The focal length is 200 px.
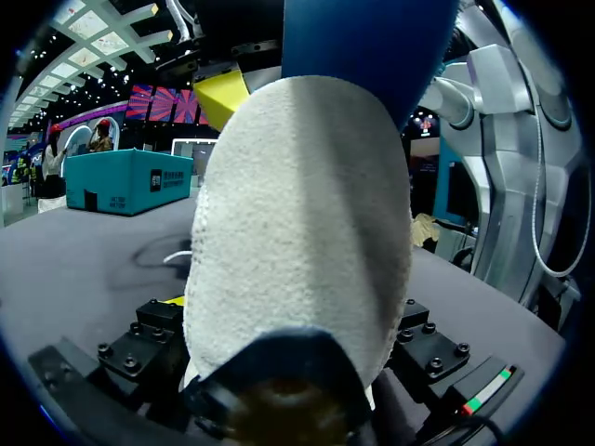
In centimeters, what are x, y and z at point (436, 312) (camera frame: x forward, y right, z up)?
(14.0, 14.4, -9.0)

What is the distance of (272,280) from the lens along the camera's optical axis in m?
0.04

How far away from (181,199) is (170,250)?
0.45m

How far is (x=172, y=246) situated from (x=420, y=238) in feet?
8.30

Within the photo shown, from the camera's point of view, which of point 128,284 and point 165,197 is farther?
point 165,197

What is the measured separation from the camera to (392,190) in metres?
0.05

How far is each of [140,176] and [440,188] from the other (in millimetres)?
2655

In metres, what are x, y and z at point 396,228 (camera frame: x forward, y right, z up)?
(0.047, 0.028, -0.001)

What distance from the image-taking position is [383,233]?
47 millimetres

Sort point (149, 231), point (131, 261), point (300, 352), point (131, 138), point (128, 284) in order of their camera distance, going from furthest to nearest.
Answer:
point (131, 138)
point (149, 231)
point (131, 261)
point (128, 284)
point (300, 352)

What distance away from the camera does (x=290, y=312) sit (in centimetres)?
4.0

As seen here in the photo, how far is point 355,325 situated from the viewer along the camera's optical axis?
0.137ft

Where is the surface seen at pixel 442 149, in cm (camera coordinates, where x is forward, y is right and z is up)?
(171.3, 180.3, 87.6)

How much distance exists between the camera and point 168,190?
48.2cm

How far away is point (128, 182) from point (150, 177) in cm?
7.9

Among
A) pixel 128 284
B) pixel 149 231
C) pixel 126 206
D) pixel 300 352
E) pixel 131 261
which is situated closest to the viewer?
pixel 300 352

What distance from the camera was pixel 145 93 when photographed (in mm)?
3439

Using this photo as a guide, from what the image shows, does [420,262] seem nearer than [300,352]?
No

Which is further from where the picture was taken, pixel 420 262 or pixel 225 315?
pixel 420 262

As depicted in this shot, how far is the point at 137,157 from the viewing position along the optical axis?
0.30 meters

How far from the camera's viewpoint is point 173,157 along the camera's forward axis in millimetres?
474

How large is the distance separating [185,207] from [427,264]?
56.2cm
